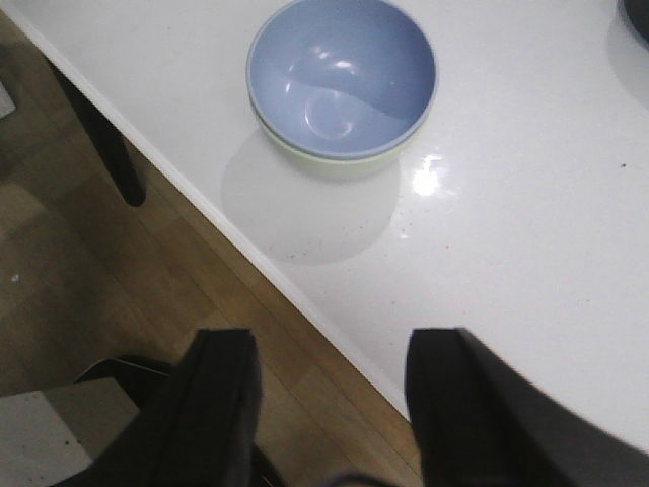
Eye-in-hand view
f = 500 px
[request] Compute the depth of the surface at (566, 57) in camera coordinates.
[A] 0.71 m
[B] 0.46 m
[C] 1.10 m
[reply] B
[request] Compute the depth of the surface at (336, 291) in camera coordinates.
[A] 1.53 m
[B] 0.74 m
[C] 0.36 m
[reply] C
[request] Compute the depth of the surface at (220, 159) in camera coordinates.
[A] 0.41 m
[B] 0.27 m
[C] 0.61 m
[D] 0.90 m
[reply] A
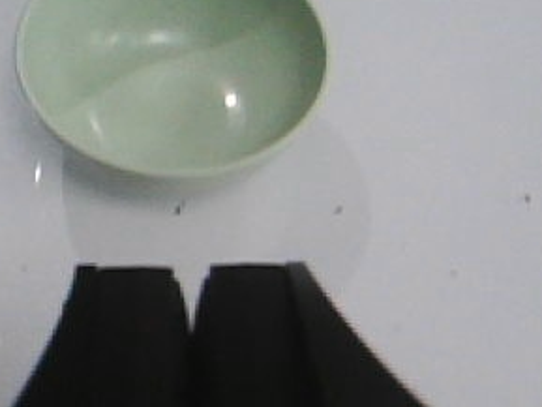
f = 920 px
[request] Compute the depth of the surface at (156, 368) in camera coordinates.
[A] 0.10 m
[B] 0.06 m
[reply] A
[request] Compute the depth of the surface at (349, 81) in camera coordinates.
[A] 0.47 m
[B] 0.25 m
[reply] A
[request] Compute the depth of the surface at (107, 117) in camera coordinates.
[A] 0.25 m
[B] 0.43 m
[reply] B
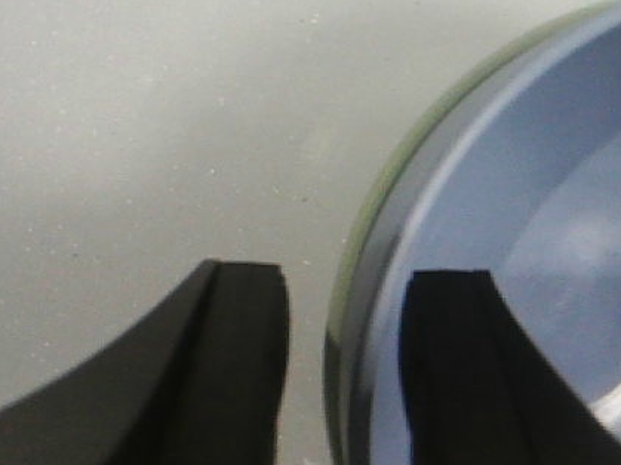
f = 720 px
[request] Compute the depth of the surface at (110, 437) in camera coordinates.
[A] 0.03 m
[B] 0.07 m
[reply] B
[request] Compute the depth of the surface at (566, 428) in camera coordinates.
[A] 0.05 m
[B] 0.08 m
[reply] B
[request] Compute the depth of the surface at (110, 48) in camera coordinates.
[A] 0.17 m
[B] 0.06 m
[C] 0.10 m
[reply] A
